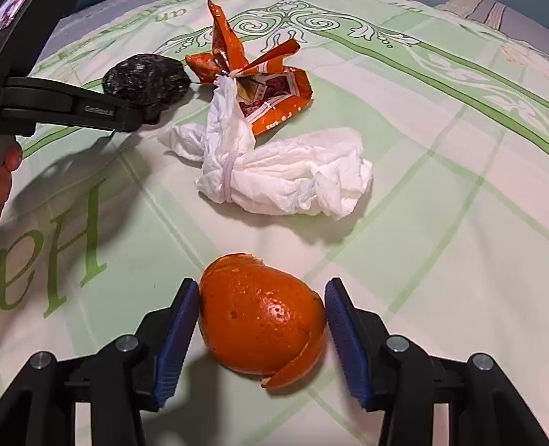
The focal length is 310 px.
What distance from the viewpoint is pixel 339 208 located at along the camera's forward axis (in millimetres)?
147

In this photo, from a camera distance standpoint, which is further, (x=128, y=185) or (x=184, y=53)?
(x=184, y=53)

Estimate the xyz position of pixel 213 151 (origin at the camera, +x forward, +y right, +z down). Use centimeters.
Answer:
(16.5, -3.4, -4.0)

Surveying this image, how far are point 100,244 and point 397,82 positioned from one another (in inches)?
10.92

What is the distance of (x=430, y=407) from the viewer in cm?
5.4

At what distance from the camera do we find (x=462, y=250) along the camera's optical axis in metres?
0.15

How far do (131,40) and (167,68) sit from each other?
0.790ft

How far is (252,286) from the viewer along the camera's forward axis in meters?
0.12

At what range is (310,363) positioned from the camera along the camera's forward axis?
0.11 m

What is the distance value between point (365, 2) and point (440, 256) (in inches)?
18.68

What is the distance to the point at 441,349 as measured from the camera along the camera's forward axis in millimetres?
118

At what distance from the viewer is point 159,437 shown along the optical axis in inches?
4.00

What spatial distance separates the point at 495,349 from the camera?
113mm

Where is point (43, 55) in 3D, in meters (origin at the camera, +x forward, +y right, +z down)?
(0.538, -0.609, -0.434)

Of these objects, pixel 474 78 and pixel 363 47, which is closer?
pixel 474 78

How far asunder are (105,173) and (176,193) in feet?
0.22

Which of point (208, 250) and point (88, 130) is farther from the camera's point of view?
point (88, 130)
